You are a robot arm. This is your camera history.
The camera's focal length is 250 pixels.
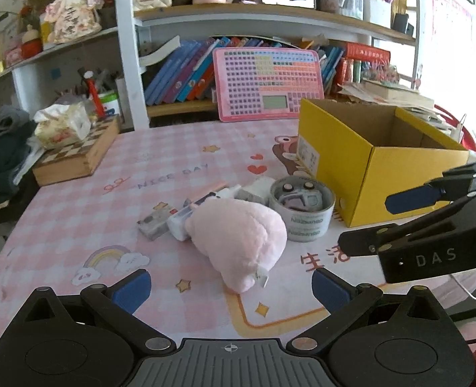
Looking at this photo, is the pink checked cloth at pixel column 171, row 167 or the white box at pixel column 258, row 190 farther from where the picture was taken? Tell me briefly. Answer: The pink checked cloth is farther.
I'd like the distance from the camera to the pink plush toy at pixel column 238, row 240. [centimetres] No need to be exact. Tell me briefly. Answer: Depth: 21 centimetres.
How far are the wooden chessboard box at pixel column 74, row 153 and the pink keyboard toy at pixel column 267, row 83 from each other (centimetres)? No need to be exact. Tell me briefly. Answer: Approximately 51 centimetres.
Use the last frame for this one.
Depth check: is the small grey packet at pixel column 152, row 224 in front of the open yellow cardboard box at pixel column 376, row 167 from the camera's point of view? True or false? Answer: false
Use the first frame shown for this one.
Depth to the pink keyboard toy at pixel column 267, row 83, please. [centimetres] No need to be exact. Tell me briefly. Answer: The pink keyboard toy at pixel column 267, row 83 sits about 64 centimetres away.
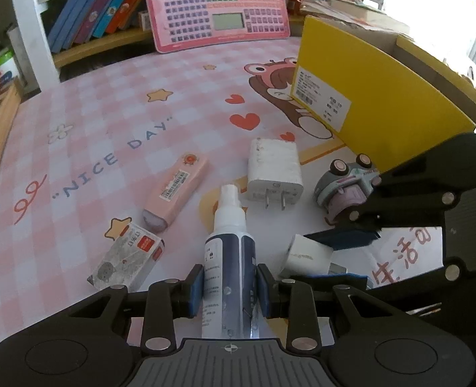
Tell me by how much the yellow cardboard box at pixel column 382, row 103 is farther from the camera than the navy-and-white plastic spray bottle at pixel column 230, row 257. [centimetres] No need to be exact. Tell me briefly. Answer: My estimate is 6 centimetres.
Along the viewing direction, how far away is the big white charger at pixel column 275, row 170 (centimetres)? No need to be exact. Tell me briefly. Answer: Its depth is about 19 centimetres.
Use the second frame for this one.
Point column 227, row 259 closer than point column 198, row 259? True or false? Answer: true
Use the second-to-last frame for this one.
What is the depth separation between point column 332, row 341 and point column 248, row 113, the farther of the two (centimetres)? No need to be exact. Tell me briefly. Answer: It's 59 centimetres farther away.
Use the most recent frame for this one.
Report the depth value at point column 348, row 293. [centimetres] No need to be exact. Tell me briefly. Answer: Estimated at 9 centimetres.
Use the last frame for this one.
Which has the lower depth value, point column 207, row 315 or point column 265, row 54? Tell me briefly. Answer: It looks like point column 207, row 315 is nearer.
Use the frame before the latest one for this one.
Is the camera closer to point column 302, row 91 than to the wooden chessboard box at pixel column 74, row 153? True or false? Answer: false
